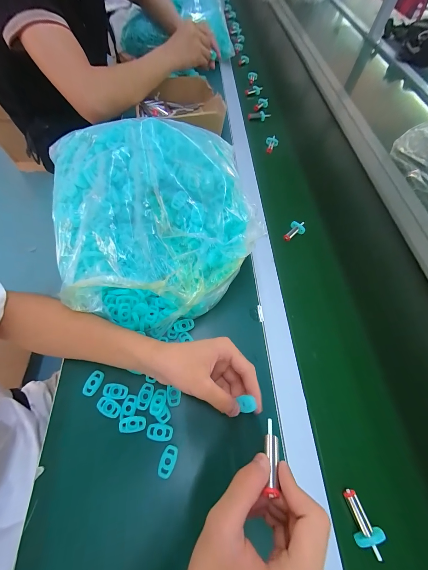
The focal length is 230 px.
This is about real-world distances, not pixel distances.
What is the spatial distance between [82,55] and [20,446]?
0.711 m

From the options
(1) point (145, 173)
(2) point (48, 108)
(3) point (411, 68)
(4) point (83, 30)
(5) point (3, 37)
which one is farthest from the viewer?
(3) point (411, 68)

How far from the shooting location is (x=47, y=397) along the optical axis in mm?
391

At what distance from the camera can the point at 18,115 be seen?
0.603 meters

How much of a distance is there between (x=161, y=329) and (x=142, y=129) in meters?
0.309

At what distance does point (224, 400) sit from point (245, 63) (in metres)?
1.178

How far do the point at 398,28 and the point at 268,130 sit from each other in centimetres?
116.7

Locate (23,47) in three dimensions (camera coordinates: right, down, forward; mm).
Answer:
(-377, -472, 452)

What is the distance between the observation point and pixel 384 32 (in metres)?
1.123

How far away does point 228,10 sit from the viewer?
4.016ft

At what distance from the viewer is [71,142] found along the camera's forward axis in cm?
38.1

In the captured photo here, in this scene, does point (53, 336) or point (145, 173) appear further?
point (145, 173)

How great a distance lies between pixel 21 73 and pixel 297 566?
0.867 meters

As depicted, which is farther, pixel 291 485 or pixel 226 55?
pixel 226 55

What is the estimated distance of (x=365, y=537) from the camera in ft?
0.841

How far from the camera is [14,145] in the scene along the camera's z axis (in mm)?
1318

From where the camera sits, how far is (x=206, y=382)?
24.8 cm

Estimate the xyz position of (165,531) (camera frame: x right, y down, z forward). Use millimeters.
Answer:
(-61, 311, 287)

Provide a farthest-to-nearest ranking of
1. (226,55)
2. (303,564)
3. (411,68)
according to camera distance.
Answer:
(411,68), (226,55), (303,564)

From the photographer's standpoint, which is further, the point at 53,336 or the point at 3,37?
the point at 3,37

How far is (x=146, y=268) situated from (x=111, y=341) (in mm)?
97

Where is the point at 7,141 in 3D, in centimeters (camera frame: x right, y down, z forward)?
(-118.0, -81.9, 130.1)

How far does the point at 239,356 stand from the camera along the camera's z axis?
278mm
